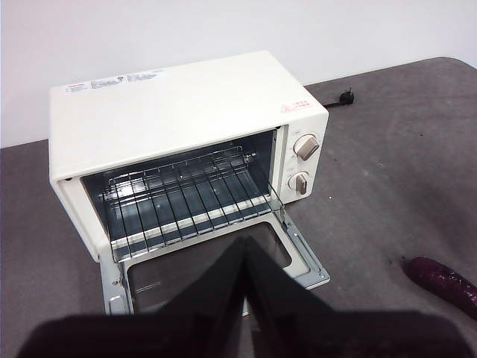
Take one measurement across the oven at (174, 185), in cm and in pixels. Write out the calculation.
Actual size ≈ 35.8 cm
Endpoints: (62, 202), (316, 165)
Size in pixels = √((316 − 62)² + (202 − 165)²) = 257 px
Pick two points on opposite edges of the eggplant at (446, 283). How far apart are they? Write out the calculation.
Actual size ≈ 4.1 cm
Endpoints: (439, 296), (454, 271)
Size in pixels = √((454 − 439)² + (296 − 271)²) = 29 px
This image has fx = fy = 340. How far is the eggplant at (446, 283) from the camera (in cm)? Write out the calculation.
Distance from the camera = focal length × actual size ÷ size in pixels = 340 × 4.1 ÷ 29 = 48.1 cm
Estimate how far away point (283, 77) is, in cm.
53.0
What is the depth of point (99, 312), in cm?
47.6
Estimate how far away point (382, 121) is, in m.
0.800
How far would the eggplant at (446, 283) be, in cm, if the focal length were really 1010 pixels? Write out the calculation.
Distance from the camera = focal length × actual size ÷ size in pixels = 1010 × 4.1 ÷ 29 = 142.8 cm
